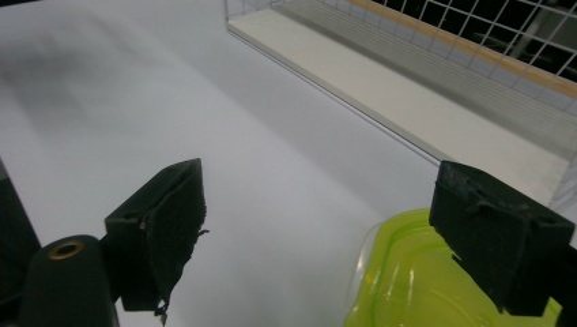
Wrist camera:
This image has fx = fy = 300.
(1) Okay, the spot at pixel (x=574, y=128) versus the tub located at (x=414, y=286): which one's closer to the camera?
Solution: the tub located at (x=414, y=286)
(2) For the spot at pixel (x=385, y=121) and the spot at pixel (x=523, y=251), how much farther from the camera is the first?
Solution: about 218 mm
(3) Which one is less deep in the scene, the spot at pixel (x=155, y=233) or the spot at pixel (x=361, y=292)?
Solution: the spot at pixel (x=155, y=233)
